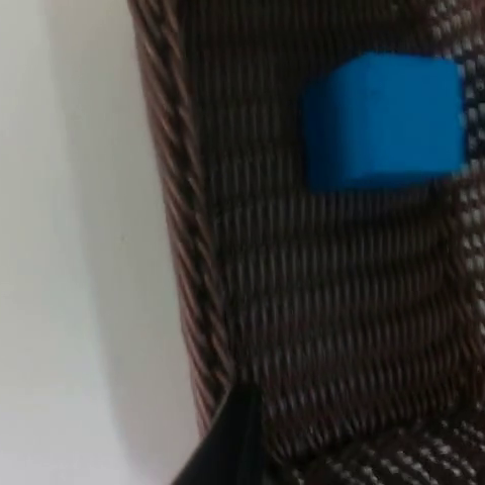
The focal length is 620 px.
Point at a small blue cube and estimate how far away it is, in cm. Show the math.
Position in the image: (381, 121)
Edges: (303, 124), (459, 116)
Size in the image = √((459 - 303)² + (124 - 116)²) = 156 px
Real size ≈ 7.2 cm
Depth = focal length · real size / size in the image = 620 · 7.2 / 156 = 28.6 cm
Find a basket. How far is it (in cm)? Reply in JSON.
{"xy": [392, 318], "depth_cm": 32.5}
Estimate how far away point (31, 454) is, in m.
0.266
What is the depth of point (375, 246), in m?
0.324
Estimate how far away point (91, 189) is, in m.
0.282
